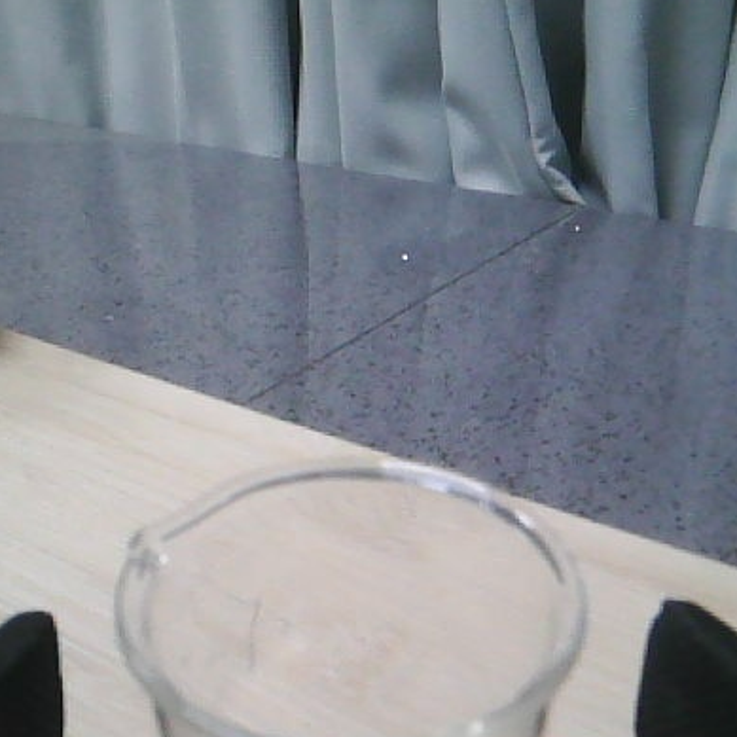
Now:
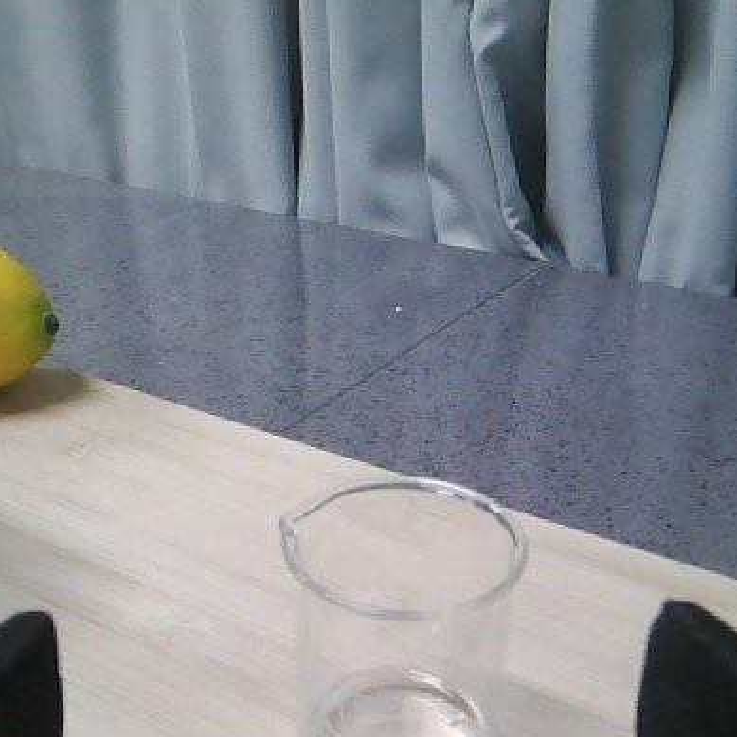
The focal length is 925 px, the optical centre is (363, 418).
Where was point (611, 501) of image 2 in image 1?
[678, 493]
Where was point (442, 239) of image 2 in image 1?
[461, 182]
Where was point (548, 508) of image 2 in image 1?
[594, 503]
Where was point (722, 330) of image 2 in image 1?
out of view
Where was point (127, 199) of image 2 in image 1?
[103, 143]
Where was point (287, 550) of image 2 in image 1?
[126, 596]
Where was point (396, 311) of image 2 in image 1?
[403, 260]
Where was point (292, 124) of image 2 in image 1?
[289, 52]
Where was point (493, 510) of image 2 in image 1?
[521, 522]
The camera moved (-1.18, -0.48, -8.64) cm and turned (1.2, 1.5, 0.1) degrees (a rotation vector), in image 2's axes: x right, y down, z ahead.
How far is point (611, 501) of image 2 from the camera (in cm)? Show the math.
Same point in image 1: (678, 493)
Lens distortion: small
With the camera's turn undone = (678, 493) rotated by (-1.2, -1.5, -0.1) degrees = (652, 511)
Disparity in x = 652 - 611 = 41 px
Pixels from centre = 652 - 363 = 289 px
Depth = (focal length * move right - pixels from centre * move ahead) / disparity = (925 * (-1.18) - 289 * (-8.64)) / 41 = (-1091.5 - (-2496.96)) / 41 = 1405.46 / 41 = 34.3 cm
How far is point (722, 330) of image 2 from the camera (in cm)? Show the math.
Same point in image 1: out of view, so can't triangulate
Estimated depth ≈ 50.8 cm
